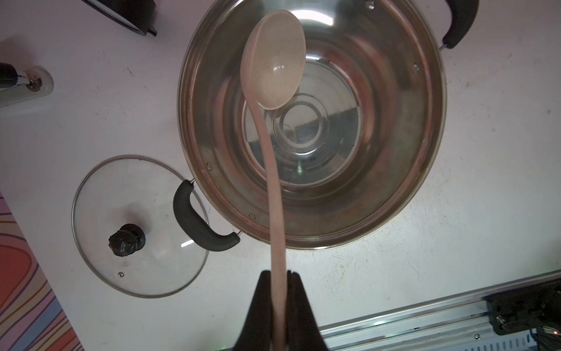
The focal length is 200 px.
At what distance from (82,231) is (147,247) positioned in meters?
0.119

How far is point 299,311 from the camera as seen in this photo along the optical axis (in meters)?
0.069

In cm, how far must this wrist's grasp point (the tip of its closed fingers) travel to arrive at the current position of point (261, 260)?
28.4

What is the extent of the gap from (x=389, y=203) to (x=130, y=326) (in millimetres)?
521

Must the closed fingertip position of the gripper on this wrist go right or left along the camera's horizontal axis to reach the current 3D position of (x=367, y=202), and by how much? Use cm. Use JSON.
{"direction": "right", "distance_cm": 10.7}

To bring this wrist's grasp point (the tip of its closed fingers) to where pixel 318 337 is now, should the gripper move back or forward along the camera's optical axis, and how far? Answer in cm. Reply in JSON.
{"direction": "back", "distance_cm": 3.6}

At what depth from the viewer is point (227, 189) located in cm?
23.5

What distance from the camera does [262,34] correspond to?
0.634ft

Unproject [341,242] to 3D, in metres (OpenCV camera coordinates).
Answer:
(0.066, 0.072, 0.218)

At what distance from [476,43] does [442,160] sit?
0.534ft

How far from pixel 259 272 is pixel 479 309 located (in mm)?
398

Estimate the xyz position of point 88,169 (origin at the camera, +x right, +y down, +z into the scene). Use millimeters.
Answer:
(-330, -6, 335)

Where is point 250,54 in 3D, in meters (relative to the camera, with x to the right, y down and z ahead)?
(-0.030, -0.109, 0.193)

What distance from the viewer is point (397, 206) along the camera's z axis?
0.211 metres

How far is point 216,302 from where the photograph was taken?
37.6cm

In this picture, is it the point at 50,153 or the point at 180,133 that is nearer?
the point at 180,133

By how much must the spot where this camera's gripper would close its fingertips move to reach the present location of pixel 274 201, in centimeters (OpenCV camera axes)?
(-0.4, -3.6, 1.3)

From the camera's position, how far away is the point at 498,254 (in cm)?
33.6

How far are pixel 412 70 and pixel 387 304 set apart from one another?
1.208 feet

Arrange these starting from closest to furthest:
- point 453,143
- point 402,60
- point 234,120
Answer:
point 402,60
point 234,120
point 453,143

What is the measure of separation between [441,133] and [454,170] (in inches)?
6.89

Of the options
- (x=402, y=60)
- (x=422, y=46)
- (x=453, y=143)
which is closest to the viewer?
(x=422, y=46)

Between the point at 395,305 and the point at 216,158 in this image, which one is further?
the point at 395,305

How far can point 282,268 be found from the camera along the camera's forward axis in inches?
3.37

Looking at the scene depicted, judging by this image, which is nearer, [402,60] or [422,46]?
[422,46]

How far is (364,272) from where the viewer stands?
0.355 meters

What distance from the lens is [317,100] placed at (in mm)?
308
